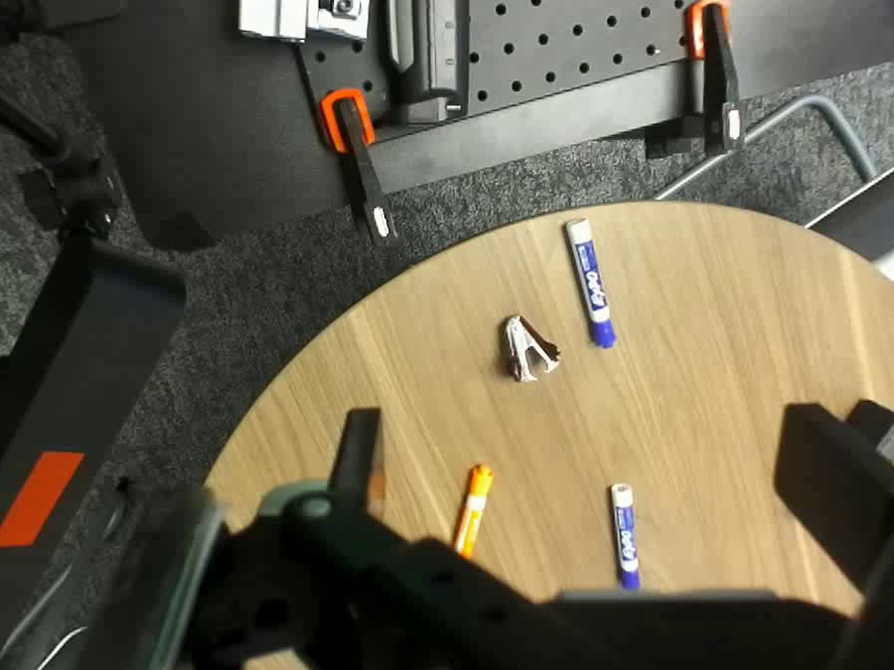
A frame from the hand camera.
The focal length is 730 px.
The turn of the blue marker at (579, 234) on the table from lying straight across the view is 76 deg.
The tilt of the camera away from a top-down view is 17 deg.
